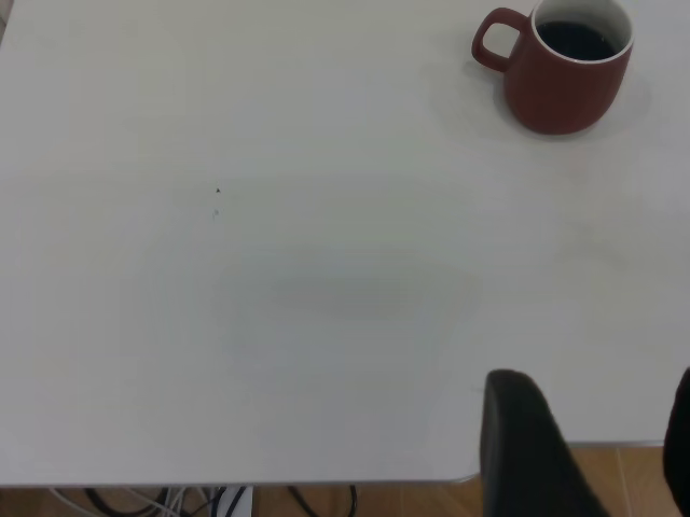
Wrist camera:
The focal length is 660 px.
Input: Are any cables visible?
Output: Yes, some cables can be seen beyond the table's edge.
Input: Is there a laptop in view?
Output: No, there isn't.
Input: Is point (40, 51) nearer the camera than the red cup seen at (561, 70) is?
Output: no
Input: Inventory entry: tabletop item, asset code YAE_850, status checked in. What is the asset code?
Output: The asset code is YAE_850.
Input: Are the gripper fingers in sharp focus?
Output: No, the dark fingers at the lower right look blurry.
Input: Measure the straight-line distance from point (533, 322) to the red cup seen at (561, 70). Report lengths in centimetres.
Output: 19.5 centimetres
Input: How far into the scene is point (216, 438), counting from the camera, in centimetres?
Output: 46.7 centimetres
